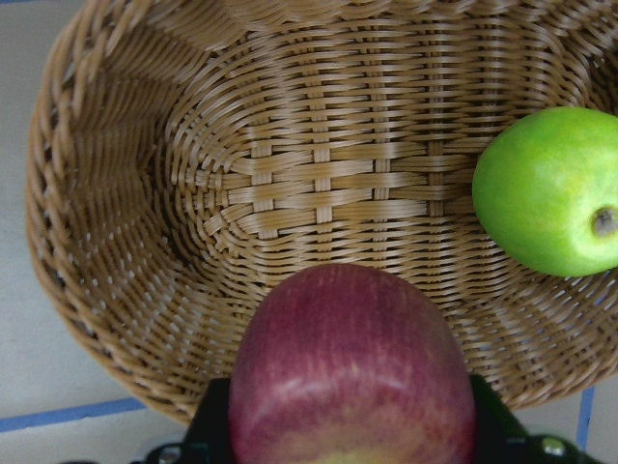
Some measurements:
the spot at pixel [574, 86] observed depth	25.9cm.
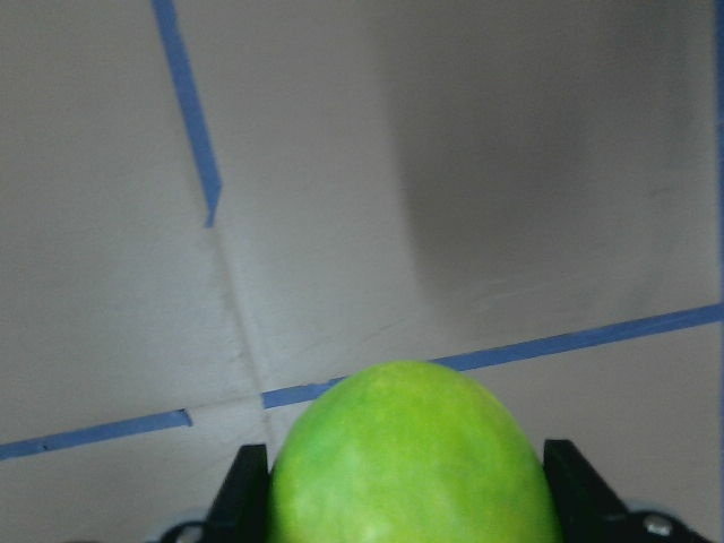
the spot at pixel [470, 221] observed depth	26.8cm.
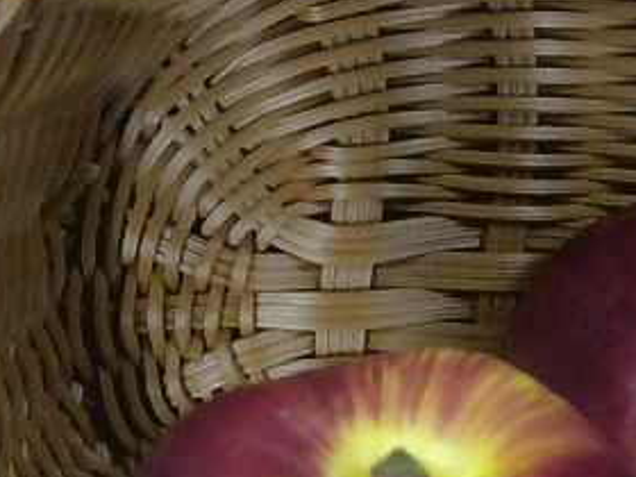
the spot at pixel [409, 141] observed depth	21.7cm.
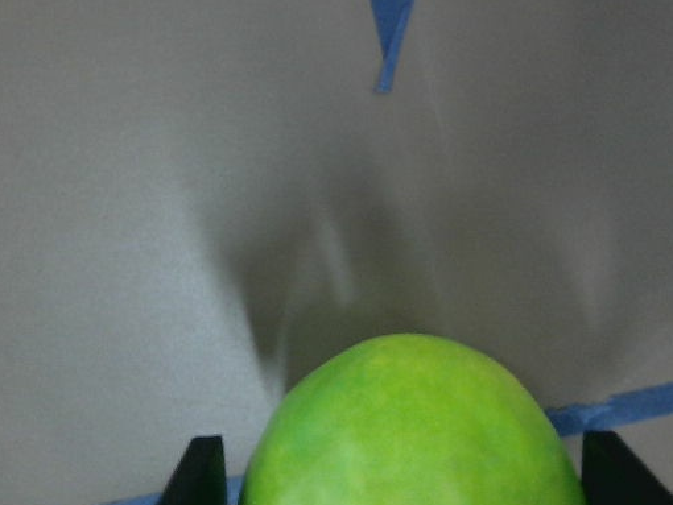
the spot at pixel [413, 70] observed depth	14.2cm.
